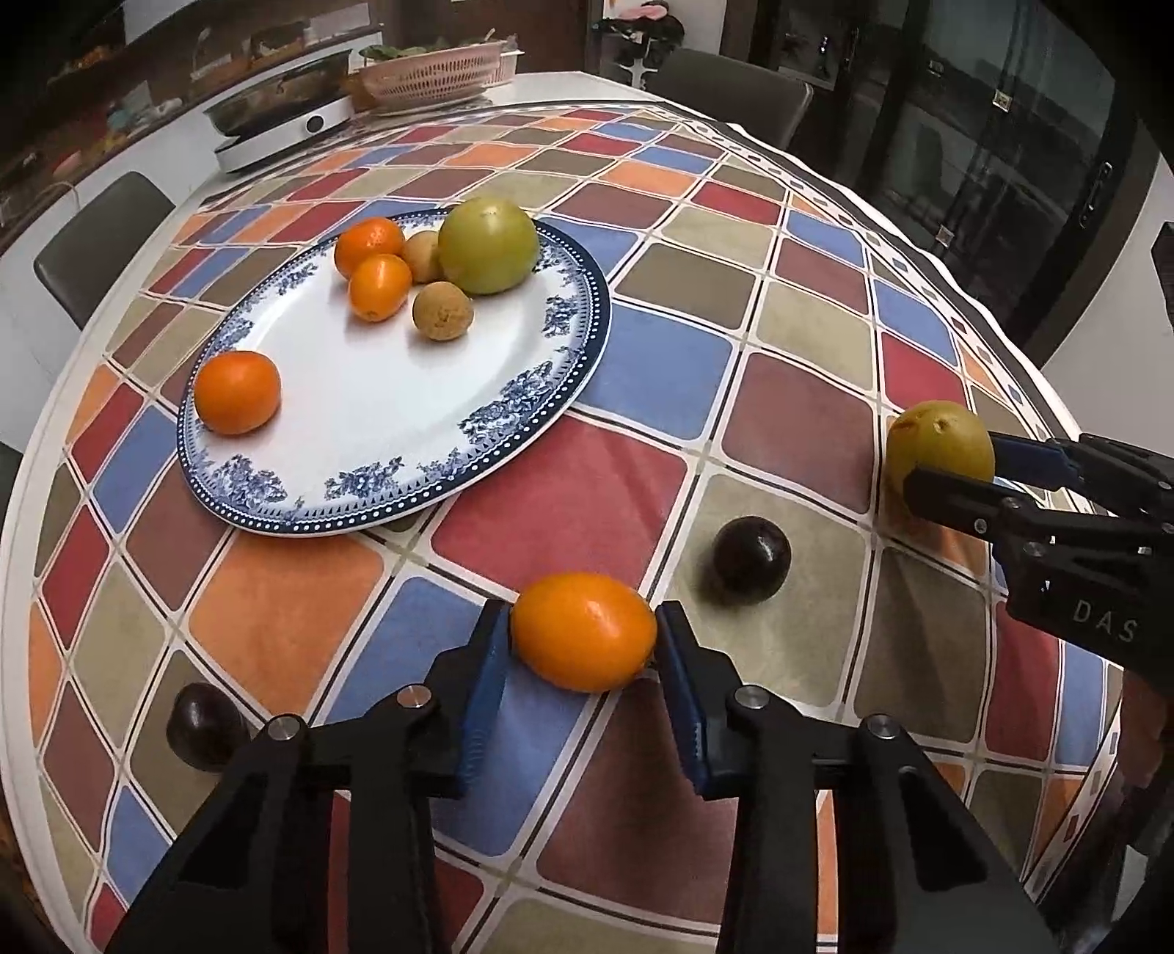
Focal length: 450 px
Input: Do you know how wide the orange located at (585, 630) is?
(A) 1.9 centimetres
(B) 3.5 centimetres
Output: B
Input: What's the depth to the orange located at (585, 630)?
(A) 1.3 centimetres
(B) 10.2 centimetres
(C) 5.2 centimetres
(D) 2.6 centimetres
Output: B
Input: So how far away from us is the blue-and-white plate in this picture?
(A) 16.1 centimetres
(B) 8.9 centimetres
Output: A
